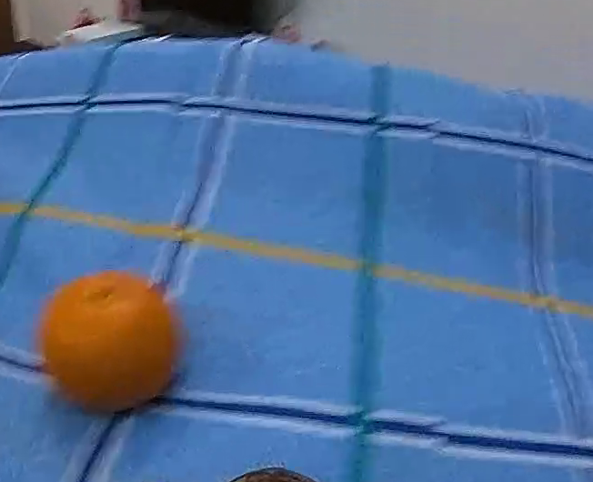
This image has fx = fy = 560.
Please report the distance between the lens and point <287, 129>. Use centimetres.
26.7 centimetres
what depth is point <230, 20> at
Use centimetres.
171.5 centimetres
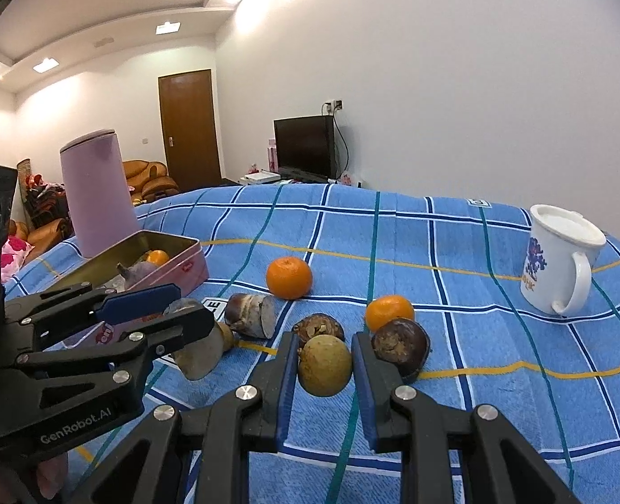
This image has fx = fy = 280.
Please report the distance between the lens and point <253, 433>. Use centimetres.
6.3 centimetres
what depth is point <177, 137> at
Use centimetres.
370.0 centimetres
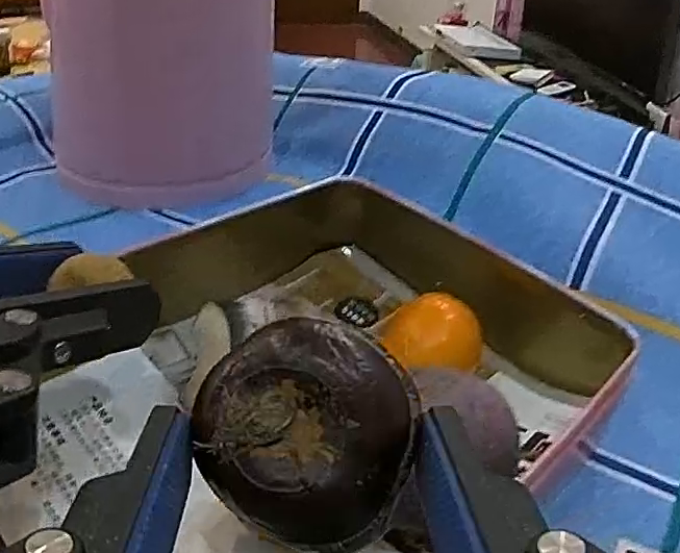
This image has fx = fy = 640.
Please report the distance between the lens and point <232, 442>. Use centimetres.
11.2 centimetres
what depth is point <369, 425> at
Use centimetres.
11.1 centimetres
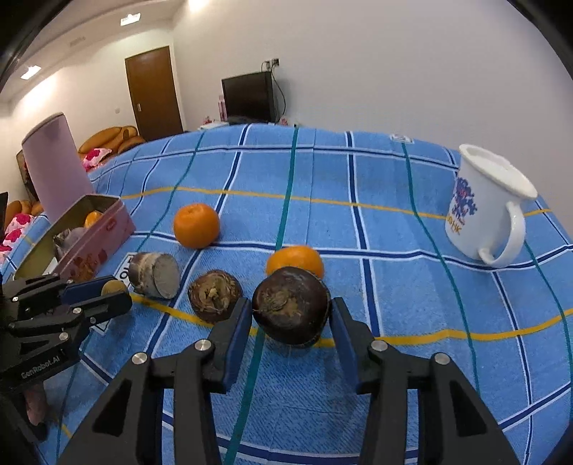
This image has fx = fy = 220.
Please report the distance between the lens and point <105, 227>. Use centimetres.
18.6 centimetres
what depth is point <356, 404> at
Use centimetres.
9.6 centimetres
